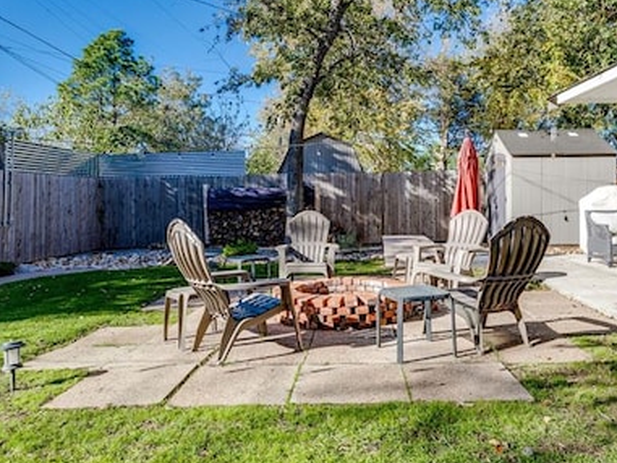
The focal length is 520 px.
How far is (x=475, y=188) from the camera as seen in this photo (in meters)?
7.70

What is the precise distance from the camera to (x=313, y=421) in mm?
2564

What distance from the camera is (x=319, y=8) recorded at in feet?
30.8

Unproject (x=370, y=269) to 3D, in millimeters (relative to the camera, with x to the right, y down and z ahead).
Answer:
(960, 578, 7828)

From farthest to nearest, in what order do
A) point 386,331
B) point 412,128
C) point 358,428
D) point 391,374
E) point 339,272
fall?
point 412,128, point 339,272, point 386,331, point 391,374, point 358,428

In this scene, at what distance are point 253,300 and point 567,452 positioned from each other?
2.40m

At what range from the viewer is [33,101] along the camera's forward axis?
86.1ft

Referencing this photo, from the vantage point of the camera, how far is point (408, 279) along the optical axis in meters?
5.75

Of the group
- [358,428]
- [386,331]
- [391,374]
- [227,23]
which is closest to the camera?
[358,428]

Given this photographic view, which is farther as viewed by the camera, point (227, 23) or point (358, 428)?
point (227, 23)

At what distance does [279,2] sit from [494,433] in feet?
29.8

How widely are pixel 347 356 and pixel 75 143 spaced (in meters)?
22.6

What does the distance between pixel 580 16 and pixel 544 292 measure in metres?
8.99

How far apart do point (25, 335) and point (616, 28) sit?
13068 millimetres

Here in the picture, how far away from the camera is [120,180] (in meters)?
13.2

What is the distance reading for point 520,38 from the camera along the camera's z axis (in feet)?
50.2

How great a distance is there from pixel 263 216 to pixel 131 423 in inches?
414

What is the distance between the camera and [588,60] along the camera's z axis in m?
12.1

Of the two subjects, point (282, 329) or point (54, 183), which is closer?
point (282, 329)

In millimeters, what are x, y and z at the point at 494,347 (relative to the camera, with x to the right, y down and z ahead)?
(1374, 852, 3676)

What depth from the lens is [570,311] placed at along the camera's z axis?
465 cm

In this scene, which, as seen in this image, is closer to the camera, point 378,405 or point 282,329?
point 378,405

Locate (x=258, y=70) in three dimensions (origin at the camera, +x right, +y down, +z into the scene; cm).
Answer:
(-101, -338, 1100)
